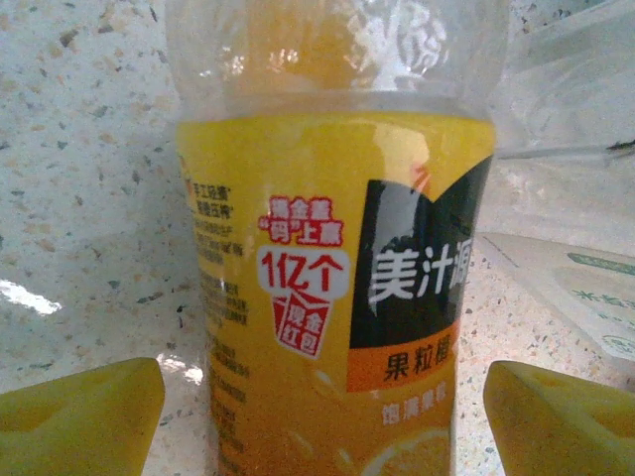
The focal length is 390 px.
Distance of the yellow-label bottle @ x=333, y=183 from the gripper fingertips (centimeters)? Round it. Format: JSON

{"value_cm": 6}

